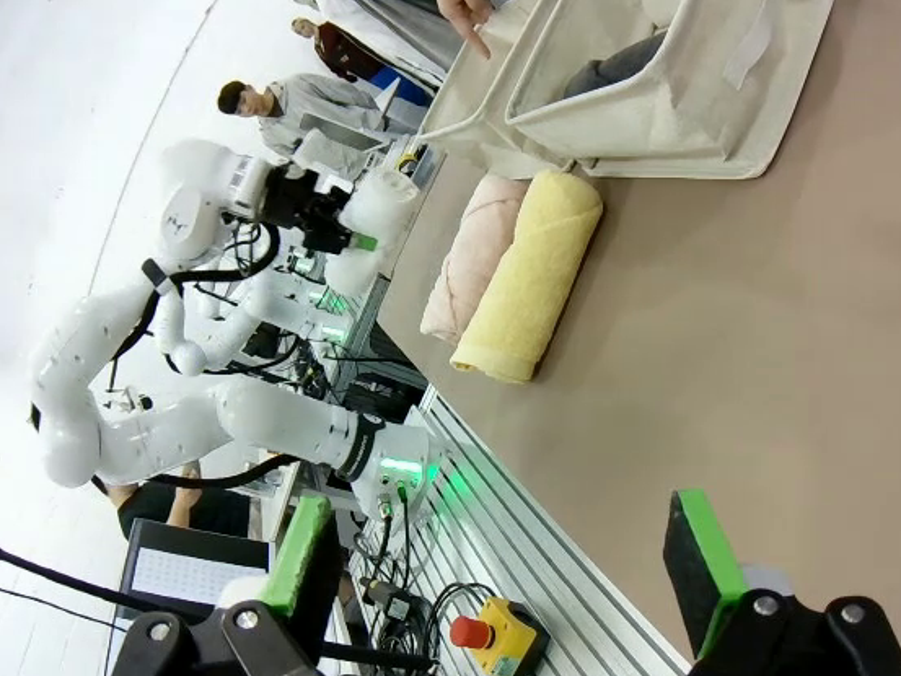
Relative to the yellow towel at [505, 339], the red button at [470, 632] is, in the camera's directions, 4.2 centimeters to the left, 33.3 centimeters down and 7.2 centimeters forward.
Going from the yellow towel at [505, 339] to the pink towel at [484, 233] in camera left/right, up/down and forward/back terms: 2.6 centimeters to the left, 13.1 centimeters up and 13.8 centimeters forward.
